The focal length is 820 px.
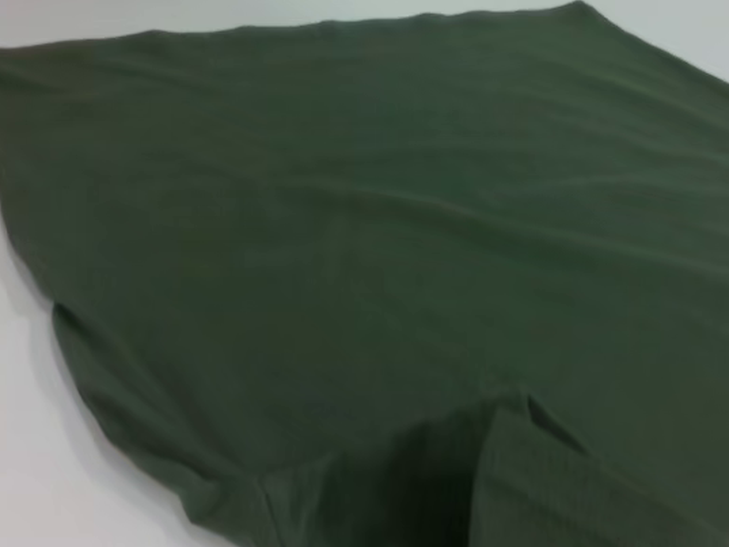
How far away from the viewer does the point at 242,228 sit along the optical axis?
390mm

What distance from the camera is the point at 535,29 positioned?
0.672 metres

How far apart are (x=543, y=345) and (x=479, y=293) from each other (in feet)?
0.127

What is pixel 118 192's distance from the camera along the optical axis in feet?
1.329

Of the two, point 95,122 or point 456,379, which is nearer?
point 456,379

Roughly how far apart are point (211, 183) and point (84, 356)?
14.1 cm

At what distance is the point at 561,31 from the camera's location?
2.200ft

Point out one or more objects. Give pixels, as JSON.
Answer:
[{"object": "sleeve", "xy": [531, 433]}]

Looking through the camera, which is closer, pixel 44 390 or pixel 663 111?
pixel 44 390

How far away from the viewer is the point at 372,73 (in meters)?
0.563

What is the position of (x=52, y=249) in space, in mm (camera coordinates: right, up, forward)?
(-136, 11, 360)

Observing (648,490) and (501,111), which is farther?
(501,111)

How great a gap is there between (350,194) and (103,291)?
0.464 ft

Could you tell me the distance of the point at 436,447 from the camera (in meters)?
0.286

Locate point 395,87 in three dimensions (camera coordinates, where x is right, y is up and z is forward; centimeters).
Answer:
(2.1, 12.3, 54.7)

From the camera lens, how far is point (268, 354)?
12.50 inches

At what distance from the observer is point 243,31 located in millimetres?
603

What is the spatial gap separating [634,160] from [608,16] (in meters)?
0.286
